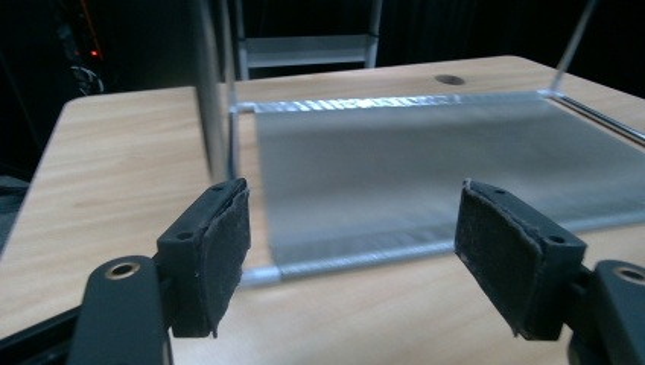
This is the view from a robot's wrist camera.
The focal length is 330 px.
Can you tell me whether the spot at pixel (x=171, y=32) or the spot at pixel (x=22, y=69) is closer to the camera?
spot at pixel (x=22, y=69)

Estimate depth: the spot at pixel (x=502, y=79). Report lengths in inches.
22.3

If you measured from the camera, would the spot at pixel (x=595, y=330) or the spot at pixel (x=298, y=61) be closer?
spot at pixel (x=595, y=330)

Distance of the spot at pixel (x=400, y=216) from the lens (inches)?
10.7

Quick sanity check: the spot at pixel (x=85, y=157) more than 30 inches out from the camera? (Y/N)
N

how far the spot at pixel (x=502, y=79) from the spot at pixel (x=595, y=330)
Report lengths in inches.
23.8

